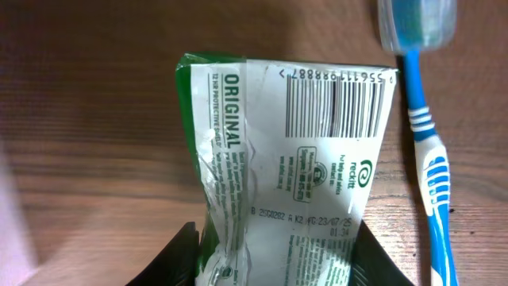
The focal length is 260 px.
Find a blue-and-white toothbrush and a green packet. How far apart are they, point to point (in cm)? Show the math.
Blue-and-white toothbrush: pixel (417, 21), depth ≈ 9.8 cm
Green packet: pixel (286, 118), depth ≈ 6.0 cm
Offset in the image plane ≈ 6.9 cm
Depth offset = 9.8 - 6.0 = 3.8 cm
Distance = √(offset in the image plane² + depth offset²) = √(6.9² + 3.8²) = 7.9 cm
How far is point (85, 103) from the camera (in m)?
0.12
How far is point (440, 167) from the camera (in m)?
0.11
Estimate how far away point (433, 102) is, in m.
0.12
